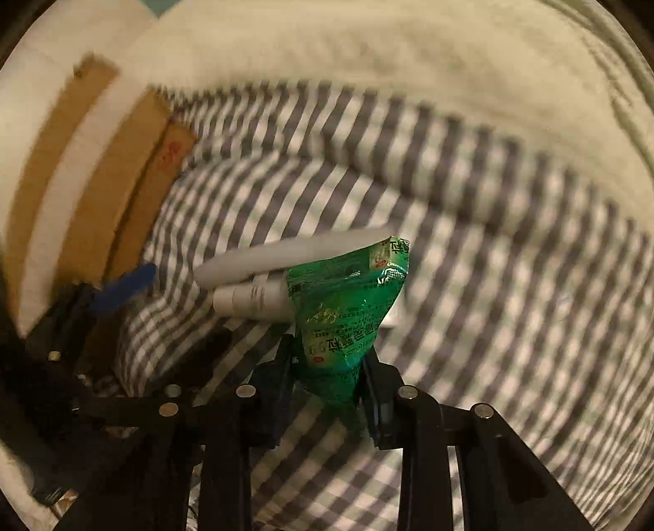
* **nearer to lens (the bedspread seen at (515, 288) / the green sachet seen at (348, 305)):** green sachet
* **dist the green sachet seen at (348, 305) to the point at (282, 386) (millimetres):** 36
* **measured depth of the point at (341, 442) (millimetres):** 109
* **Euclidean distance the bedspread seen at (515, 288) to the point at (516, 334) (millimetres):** 25
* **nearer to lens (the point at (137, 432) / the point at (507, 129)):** point at (137, 432)
